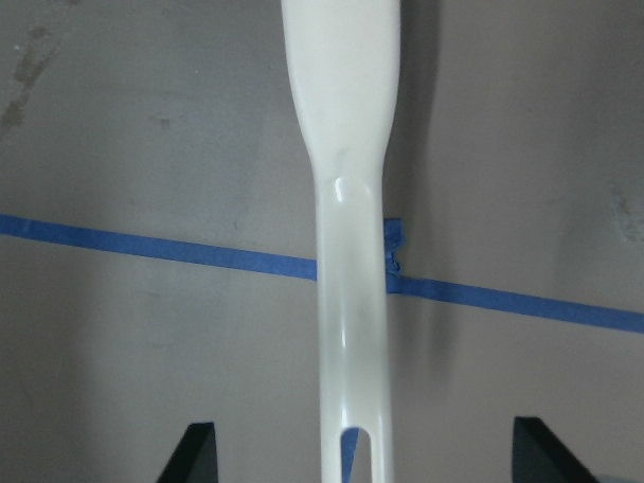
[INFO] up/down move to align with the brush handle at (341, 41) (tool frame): 5.3 inches up
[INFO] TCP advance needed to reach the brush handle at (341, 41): 1.5 inches
